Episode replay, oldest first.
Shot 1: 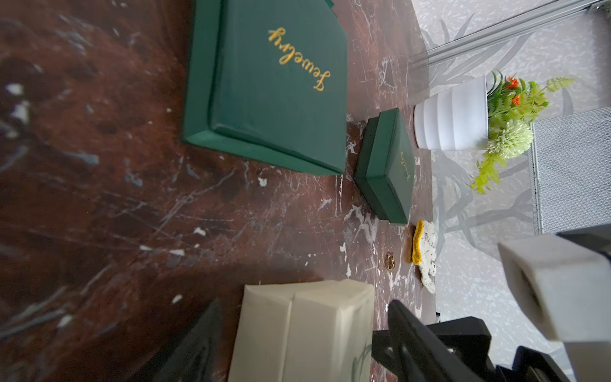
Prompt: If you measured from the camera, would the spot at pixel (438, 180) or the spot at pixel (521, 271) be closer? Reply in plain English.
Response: It looks like the spot at pixel (521, 271) is nearer.

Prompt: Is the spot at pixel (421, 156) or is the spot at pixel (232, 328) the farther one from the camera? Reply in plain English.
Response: The spot at pixel (421, 156) is the farther one.

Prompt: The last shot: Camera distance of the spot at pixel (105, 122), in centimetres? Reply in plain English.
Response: 7.1 centimeters or so.

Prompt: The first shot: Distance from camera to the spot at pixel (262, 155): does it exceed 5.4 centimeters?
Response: Yes

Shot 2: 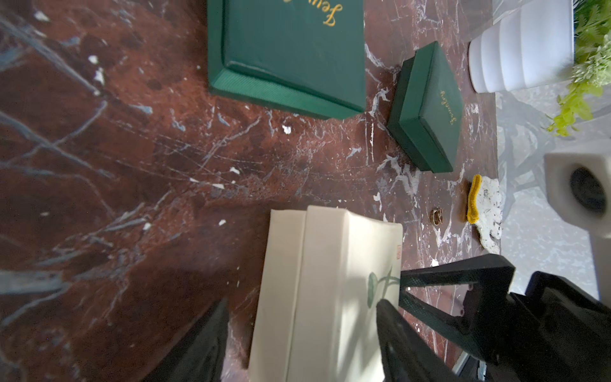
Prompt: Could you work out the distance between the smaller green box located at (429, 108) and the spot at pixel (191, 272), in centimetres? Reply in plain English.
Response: roughly 20.4 centimeters

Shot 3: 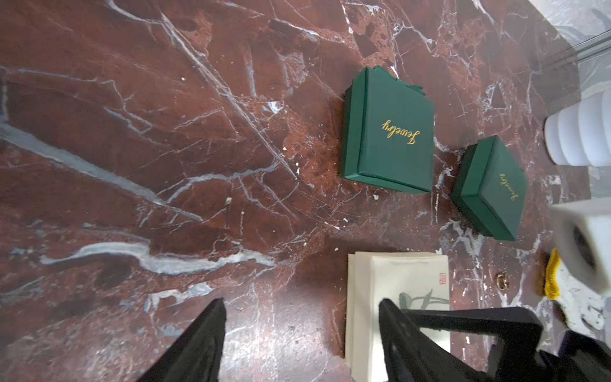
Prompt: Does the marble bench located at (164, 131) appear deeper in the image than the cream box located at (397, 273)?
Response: No

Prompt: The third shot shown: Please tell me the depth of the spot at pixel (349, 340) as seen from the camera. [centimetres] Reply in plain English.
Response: Looks like 17.6 centimeters.

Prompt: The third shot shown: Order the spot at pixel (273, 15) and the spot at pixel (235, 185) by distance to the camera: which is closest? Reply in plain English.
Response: It's the spot at pixel (235, 185).

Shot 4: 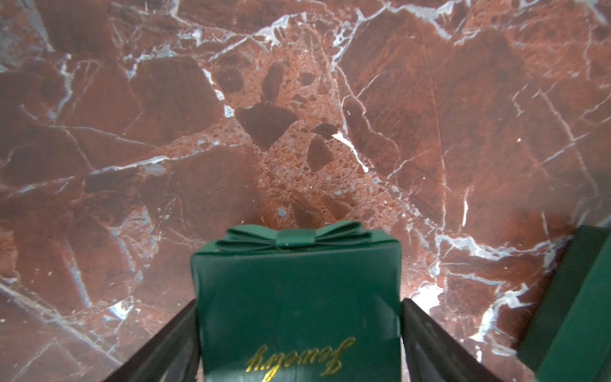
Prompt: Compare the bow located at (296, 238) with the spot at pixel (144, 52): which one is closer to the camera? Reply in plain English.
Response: Should be the bow located at (296, 238).

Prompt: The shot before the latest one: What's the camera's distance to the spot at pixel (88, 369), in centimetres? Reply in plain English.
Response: Depth: 11.6 centimeters.

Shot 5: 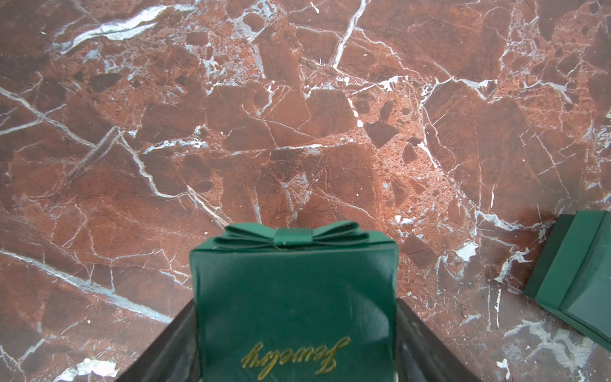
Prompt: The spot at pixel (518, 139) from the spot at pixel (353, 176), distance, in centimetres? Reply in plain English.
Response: Roughly 16.6 centimeters.

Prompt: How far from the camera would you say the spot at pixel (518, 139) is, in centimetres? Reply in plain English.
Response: I'd say 20.8 centimeters.

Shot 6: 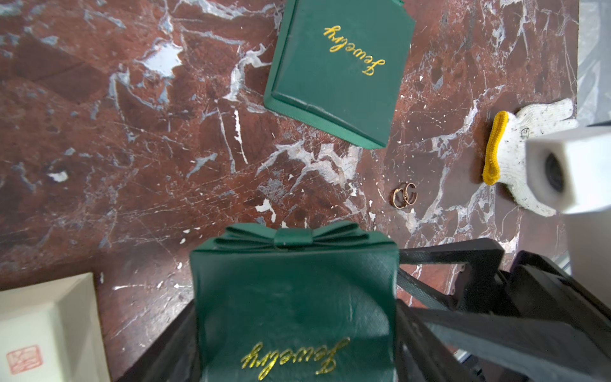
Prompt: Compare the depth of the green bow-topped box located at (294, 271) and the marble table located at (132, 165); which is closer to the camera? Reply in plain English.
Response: The green bow-topped box, I think.

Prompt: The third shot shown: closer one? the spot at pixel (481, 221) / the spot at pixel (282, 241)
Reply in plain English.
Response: The nearer one is the spot at pixel (282, 241).

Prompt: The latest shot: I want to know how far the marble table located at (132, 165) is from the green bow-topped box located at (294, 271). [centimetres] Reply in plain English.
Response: Around 10.8 centimeters, point to point.

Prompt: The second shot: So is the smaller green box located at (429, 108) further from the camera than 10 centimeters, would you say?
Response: Yes

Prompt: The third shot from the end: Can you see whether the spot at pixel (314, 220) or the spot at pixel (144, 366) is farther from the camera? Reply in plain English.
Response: The spot at pixel (314, 220) is further.

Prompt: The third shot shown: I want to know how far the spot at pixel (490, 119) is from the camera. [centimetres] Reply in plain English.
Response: The spot at pixel (490, 119) sits about 32.1 centimeters away.

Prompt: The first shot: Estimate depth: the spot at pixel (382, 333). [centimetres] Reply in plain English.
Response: It's about 16.2 centimeters away.

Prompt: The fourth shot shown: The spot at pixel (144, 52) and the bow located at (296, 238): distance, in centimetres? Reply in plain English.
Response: About 12.3 centimeters, straight-line.

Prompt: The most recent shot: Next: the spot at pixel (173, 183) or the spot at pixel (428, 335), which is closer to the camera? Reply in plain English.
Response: That's the spot at pixel (428, 335).

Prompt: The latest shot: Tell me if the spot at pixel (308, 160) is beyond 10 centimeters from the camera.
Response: Yes

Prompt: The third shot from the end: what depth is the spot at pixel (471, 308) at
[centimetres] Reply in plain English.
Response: It's roughly 12.5 centimeters from the lens.

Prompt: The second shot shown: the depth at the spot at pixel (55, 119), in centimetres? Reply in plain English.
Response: That's 7.4 centimeters.

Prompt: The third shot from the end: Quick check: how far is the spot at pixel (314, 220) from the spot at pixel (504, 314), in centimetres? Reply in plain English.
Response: I'd say 12.4 centimeters.

